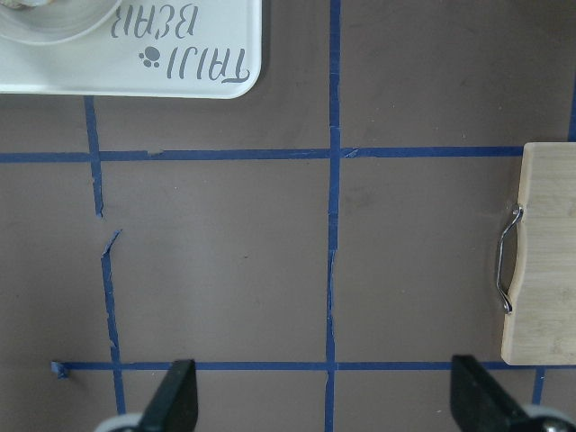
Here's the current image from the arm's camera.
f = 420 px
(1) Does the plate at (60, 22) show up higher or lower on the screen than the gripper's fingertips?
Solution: higher
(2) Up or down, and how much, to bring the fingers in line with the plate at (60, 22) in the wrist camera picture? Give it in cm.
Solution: 21.6 centimetres up
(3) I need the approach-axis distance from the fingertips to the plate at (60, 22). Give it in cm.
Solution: 26.4 centimetres
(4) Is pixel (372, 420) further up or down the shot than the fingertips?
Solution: down
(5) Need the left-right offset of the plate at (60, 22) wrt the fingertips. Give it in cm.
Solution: 23.2 centimetres to the left
